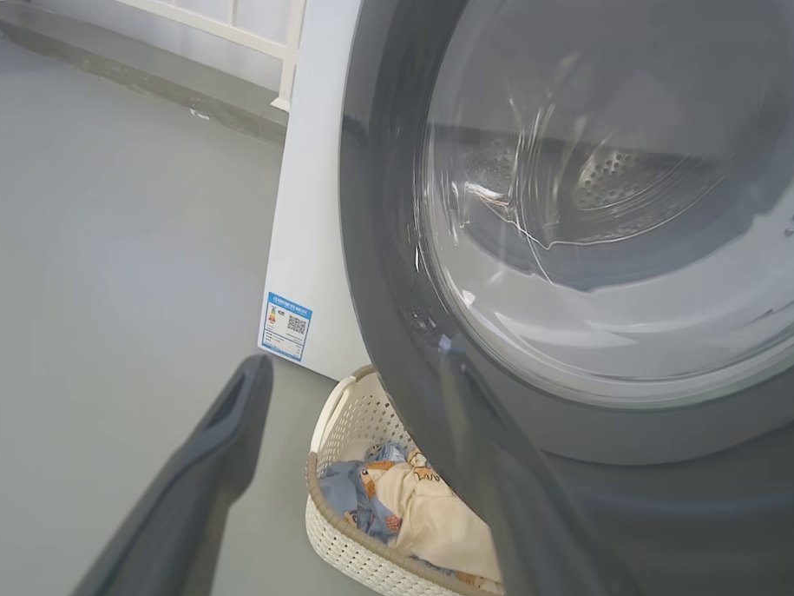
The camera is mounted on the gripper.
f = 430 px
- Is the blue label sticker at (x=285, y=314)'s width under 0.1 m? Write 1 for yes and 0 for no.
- 1
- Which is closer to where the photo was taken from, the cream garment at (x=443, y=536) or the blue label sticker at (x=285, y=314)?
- the cream garment
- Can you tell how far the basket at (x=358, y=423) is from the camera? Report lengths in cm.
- 54.9 cm
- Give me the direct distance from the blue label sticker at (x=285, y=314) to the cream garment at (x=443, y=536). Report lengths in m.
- 0.319 m
